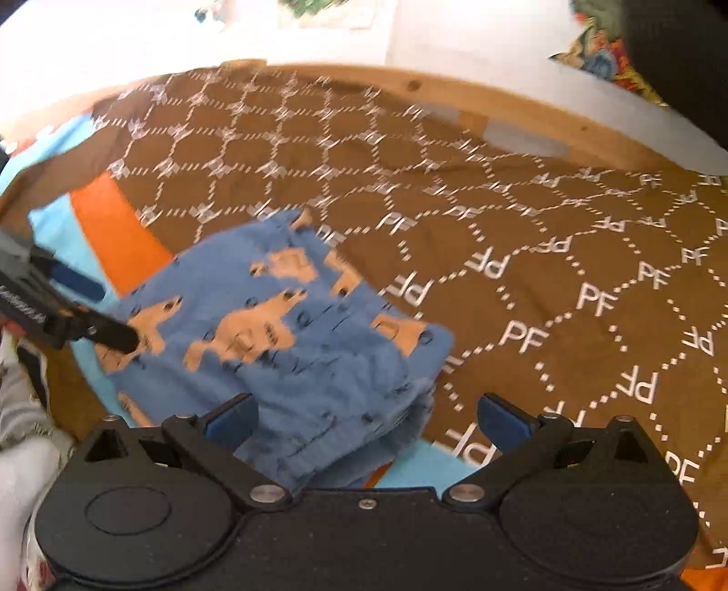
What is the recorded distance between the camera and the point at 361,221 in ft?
1.083

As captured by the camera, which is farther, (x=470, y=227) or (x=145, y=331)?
(x=470, y=227)

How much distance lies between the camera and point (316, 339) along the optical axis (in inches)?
7.81

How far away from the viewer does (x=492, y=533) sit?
4.4cm

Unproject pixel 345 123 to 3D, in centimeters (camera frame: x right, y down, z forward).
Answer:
(-3.6, -29.0, 46.0)

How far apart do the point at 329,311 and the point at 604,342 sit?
19.8 cm

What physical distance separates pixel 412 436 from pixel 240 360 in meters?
0.101

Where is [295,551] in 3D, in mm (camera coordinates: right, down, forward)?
(-11, 37, 43)

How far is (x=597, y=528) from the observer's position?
0.038 metres

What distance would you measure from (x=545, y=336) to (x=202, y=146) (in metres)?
0.452

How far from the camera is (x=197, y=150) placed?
370 mm

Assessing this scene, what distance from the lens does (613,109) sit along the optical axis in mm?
372

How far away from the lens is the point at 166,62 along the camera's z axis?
60.6 cm

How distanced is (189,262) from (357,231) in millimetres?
160

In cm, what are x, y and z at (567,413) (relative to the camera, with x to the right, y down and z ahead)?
(12.9, 6.5, 18.8)

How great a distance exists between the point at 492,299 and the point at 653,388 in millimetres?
147

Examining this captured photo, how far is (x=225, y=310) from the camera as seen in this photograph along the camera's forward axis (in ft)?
0.677

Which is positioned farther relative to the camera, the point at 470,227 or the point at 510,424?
the point at 470,227

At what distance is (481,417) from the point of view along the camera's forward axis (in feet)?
0.410

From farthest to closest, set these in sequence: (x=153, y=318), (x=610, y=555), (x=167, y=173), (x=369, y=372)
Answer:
1. (x=167, y=173)
2. (x=153, y=318)
3. (x=369, y=372)
4. (x=610, y=555)

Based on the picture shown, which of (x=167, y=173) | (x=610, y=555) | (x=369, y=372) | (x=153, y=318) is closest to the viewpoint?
(x=610, y=555)

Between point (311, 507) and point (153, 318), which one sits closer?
point (311, 507)

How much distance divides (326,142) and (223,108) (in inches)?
6.88
